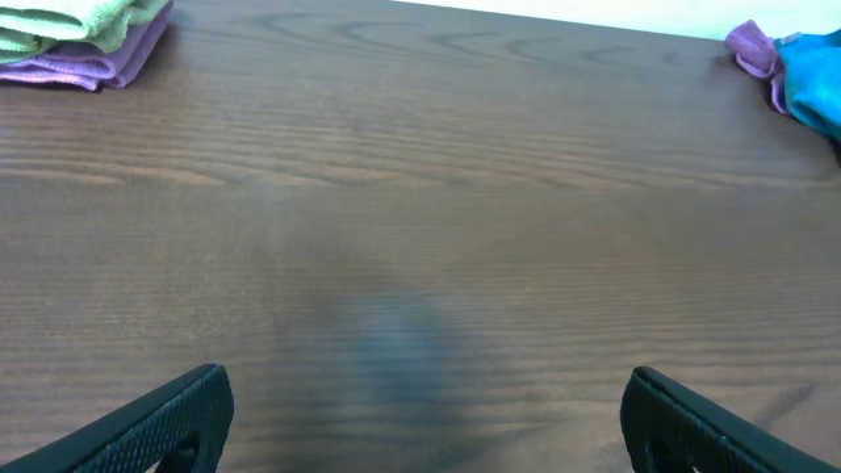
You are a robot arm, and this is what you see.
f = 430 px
how far is the purple cloth at column 74, row 65 away from the gripper tips
Measure in inches.
14.5
